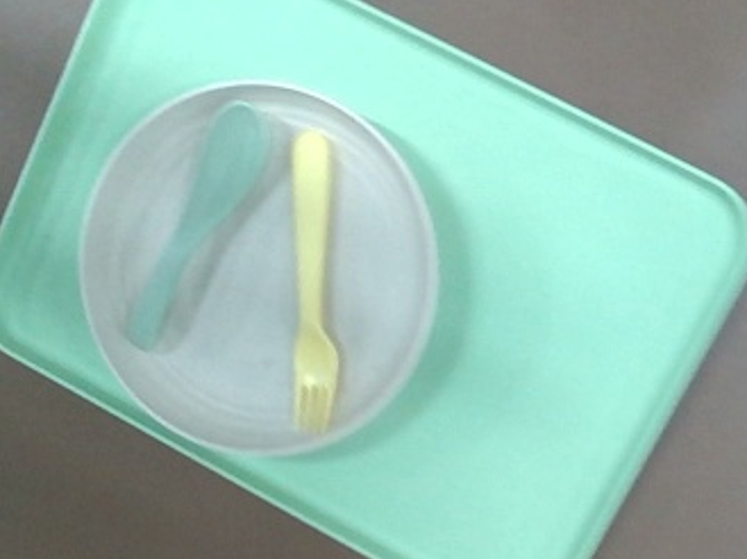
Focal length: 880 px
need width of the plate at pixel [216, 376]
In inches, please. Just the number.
7.7

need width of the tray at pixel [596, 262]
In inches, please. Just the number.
10.6

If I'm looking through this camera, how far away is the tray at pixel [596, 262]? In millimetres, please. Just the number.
464

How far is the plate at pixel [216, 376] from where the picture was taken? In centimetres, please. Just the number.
49.5

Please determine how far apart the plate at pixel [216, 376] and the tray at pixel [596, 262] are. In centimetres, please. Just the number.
22.0

